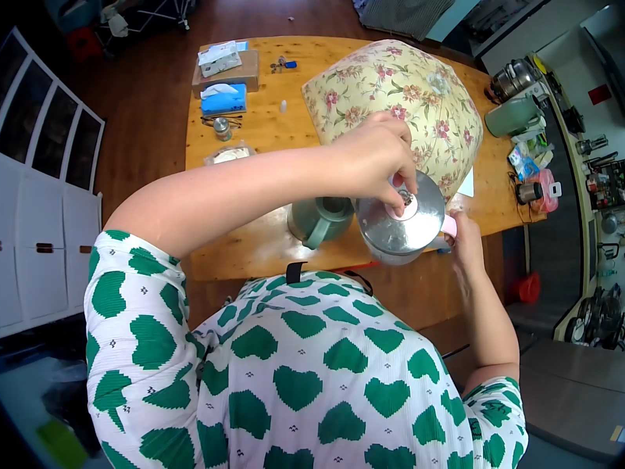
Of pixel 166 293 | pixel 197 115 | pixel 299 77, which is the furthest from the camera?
pixel 299 77

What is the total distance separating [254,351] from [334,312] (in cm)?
13.4

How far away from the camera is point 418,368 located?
0.225 meters

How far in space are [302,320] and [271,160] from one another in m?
0.173

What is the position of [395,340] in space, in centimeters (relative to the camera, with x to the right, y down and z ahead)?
(10.0, 13.2, 26.5)

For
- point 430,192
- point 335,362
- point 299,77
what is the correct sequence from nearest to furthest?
point 335,362 < point 430,192 < point 299,77

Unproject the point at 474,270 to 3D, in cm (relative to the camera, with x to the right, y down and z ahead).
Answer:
(26.1, 6.2, 32.5)

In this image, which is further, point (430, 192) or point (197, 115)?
point (197, 115)

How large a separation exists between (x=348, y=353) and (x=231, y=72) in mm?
803

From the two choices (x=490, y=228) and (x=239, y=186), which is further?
(x=490, y=228)

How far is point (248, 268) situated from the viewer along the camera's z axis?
0.684 meters

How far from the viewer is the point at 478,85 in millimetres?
901

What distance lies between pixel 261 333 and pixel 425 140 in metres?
0.611

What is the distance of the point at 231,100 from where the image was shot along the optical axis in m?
0.626

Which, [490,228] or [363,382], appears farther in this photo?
[490,228]

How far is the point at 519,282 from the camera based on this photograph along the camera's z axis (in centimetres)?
168.2

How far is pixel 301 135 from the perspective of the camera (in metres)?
0.720

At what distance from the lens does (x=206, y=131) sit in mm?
676

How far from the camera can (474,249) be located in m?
0.329

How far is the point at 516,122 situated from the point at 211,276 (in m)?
1.455

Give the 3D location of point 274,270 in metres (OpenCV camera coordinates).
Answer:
(-0.113, 0.105, 0.702)

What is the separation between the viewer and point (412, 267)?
1552 mm

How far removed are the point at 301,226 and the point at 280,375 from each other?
13.06 inches
